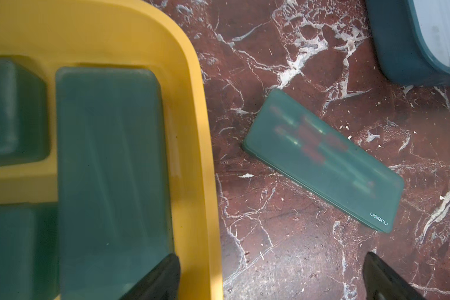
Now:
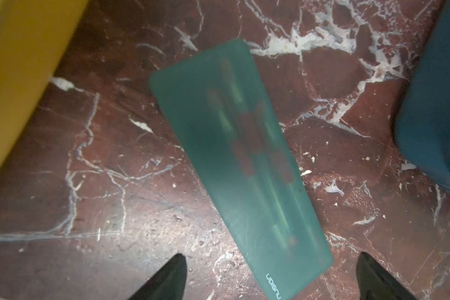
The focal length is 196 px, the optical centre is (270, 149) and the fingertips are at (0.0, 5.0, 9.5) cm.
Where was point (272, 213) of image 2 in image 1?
[348, 175]
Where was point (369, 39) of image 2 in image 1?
[332, 31]
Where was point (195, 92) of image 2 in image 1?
[269, 133]
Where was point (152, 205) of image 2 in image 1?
[278, 219]
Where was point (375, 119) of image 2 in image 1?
[367, 75]
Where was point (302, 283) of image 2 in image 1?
[394, 207]
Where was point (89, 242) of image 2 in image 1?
[259, 263]
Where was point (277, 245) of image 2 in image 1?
[363, 193]
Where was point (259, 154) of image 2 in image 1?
[320, 144]
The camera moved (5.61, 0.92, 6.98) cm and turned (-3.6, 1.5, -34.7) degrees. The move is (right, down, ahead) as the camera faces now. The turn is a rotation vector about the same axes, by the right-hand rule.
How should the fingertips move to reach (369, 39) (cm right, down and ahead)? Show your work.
In image 1: (332, 31)
Lens distortion: small
Without the rotation = (332, 31) rotated by (3.6, -1.5, 34.7) degrees = (389, 73)
Disparity in y = 73 − 39 = 34 px
Pixels from centre = 73 − 149 = -76 px
Depth = (focal length × move down − pixels from centre × move ahead) / disparity = (196 × 0.92 − (-76) × 6.98) / 34 = (180.32 − (-530.48)) / 34 = 710.8 / 34 = 20.9 cm
Right of the camera ≈ 10.6 cm
Down from the camera ≈ -11.0 cm
Offset = (right, down, depth) − fingertips = (10.6, -11.0, 20.9) − (0.0, 5.0, 9.5) = (10.6, -16.0, 11.4) cm
Between the fingers? no
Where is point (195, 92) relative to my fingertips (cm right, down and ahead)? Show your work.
In image 1: (269, 133)
Lens distortion: small
Without the rotation = (269, 133) rotated by (3.6, -1.5, 34.7) degrees = (277, 122)
Disparity in x = 277 − 195 = 82 px
Pixels from centre = 277 − 270 = 7 px
Depth = (focal length × move right − pixels from centre × move ahead) / disparity = (196 × 5.61 − 7 × 6.98) / 82 = (1099.56 − 48.86) / 82 = 1050.7 / 82 = 12.8 cm
Right of the camera ≈ -4.9 cm
Down from the camera ≈ -3.5 cm
Offset = (right, down, depth) − fingertips = (-4.9, -3.5, 12.8) − (0.0, 5.0, 9.5) = (-4.9, -8.5, 3.3) cm
Between the fingers? no
